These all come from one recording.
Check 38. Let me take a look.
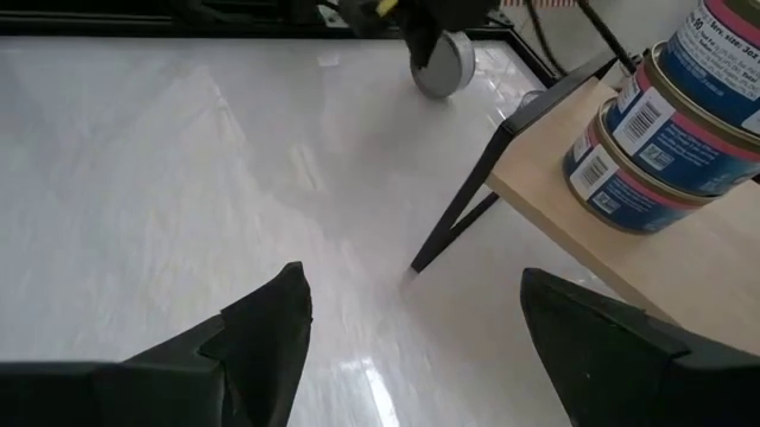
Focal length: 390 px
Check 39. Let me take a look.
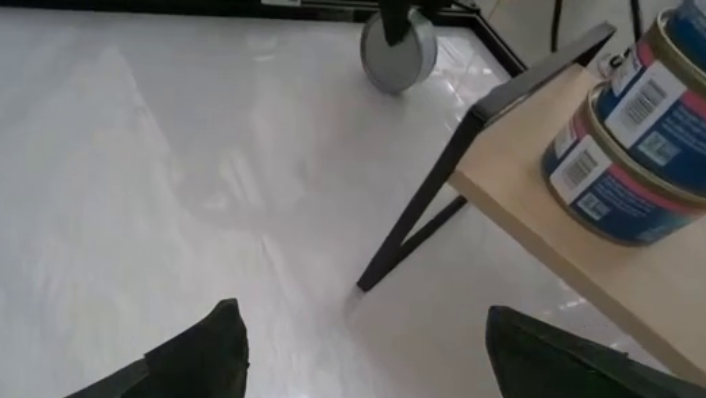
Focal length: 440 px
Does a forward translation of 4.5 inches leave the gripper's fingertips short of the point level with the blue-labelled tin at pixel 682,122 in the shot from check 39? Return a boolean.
false
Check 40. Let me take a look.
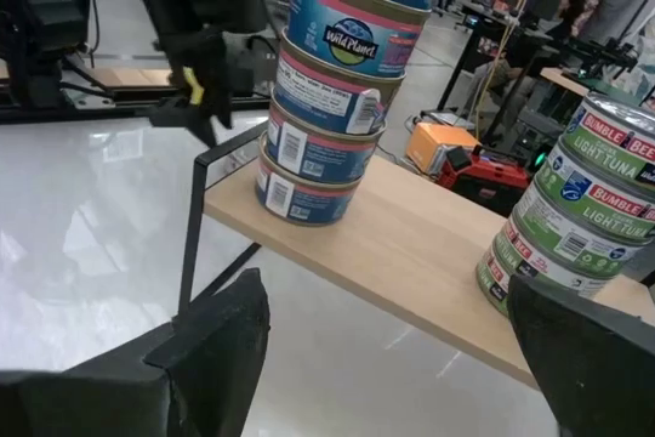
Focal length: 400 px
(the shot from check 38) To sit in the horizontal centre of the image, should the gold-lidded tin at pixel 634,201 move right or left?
left
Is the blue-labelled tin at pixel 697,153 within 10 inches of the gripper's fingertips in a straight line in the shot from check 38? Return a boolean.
true
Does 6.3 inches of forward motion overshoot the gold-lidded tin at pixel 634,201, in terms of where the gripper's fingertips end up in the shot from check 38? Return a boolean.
true
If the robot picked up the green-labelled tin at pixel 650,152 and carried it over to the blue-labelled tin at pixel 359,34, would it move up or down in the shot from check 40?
up
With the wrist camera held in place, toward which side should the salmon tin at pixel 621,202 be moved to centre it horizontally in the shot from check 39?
left
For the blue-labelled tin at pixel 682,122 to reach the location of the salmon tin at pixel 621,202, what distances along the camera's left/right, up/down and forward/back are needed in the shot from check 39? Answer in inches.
left 0.1, down 1.2, forward 1.3
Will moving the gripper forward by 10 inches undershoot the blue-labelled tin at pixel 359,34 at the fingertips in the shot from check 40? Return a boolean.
false
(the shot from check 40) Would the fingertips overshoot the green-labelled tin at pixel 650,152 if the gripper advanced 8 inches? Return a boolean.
true
